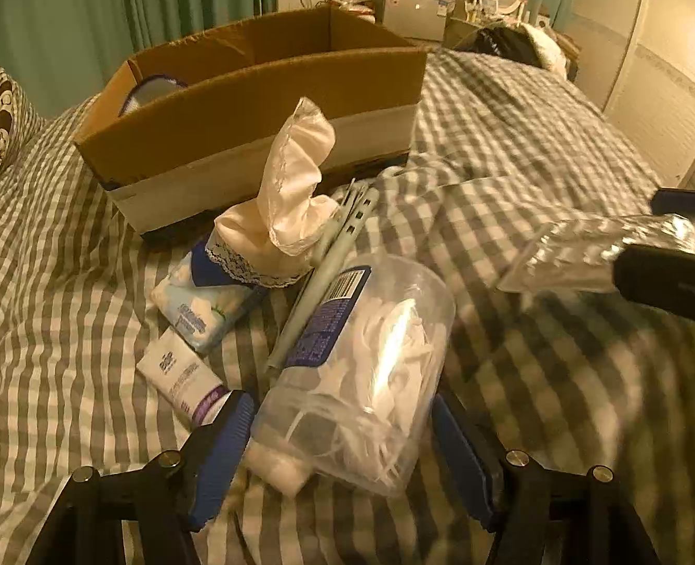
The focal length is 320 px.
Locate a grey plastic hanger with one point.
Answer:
(323, 269)

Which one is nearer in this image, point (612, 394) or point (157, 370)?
point (612, 394)

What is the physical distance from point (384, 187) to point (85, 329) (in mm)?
218

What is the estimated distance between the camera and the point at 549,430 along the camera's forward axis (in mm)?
86

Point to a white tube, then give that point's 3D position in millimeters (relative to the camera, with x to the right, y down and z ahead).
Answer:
[183,373], at (-84, 45, 144)

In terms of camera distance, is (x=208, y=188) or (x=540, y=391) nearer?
(x=540, y=391)

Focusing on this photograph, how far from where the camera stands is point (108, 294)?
174 millimetres

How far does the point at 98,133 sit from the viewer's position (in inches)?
4.40

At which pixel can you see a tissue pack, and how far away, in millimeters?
(204, 305), 158 millimeters

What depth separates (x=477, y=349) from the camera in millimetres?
143

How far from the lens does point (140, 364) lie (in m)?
0.146

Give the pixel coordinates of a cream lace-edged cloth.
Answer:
[287,207]

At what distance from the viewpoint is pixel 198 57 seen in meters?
0.226

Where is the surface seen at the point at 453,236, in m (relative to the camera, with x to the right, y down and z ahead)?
(0.060, -0.027, 0.173)

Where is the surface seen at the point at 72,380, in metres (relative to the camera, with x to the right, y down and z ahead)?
(-0.171, 0.055, 0.136)

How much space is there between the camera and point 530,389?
104 mm

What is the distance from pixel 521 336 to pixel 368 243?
0.097 m

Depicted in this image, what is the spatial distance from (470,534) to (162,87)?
0.252 m

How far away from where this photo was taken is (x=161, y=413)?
0.136m

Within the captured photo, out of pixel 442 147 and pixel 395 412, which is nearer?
pixel 395 412
